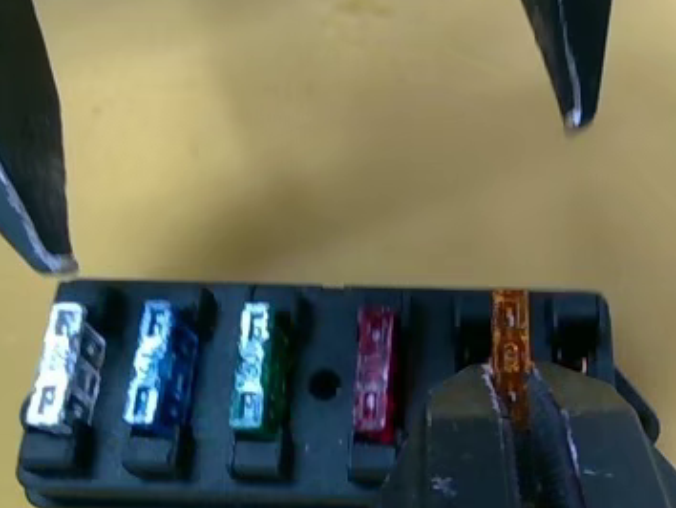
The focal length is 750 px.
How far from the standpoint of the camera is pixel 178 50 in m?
0.180

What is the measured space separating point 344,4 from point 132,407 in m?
0.113

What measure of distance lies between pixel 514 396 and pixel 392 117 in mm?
90

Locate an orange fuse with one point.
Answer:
(508, 323)

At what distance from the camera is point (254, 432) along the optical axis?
0.340ft

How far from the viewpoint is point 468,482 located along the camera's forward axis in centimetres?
6.4

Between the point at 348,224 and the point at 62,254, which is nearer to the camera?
the point at 62,254

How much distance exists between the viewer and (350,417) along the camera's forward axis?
10.8 cm

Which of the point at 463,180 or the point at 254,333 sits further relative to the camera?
the point at 463,180

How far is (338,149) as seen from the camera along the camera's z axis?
0.164 metres

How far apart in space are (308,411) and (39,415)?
0.036 meters

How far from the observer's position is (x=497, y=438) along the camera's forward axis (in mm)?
70

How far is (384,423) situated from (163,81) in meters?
0.107

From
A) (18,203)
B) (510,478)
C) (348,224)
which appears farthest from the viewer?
(348,224)

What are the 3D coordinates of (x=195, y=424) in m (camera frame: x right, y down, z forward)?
(-0.021, 0.025, 0.112)

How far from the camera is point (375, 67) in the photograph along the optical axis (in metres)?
0.172

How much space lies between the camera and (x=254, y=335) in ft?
0.360

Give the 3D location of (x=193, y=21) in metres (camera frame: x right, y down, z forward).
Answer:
(-0.032, -0.053, 0.183)
